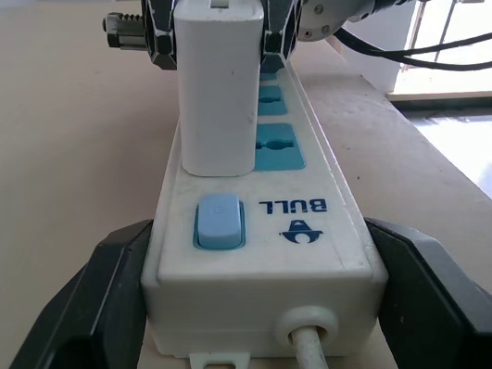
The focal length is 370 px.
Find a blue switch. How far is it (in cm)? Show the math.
Pixel: (218, 221)
Edge pixels: (195, 222), (243, 222)
Span in pixels = 243 - 195 = 48 px
Actual span ≈ 1.2 cm
Depth = focal length × actual span / span in pixels = 370 × 1.2 / 48 = 9.2 cm
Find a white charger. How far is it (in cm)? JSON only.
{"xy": [218, 82], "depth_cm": 9.4}
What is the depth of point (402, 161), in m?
0.185
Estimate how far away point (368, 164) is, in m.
0.186
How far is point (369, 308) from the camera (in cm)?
8.5
